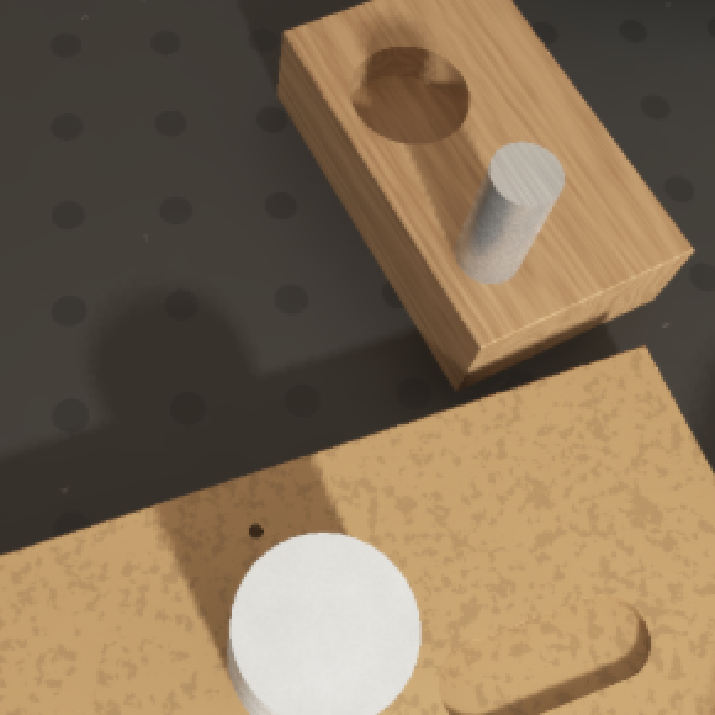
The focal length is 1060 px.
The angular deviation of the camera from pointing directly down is 25°.
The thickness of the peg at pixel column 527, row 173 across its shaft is 2.0 centimeters.
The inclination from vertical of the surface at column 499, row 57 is 90°.
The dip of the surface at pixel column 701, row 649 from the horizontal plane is 0°.
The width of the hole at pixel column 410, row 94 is 3.9 centimeters.
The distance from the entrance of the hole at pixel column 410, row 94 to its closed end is 1.5 centimeters.
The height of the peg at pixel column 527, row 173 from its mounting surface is 4.2 centimeters.
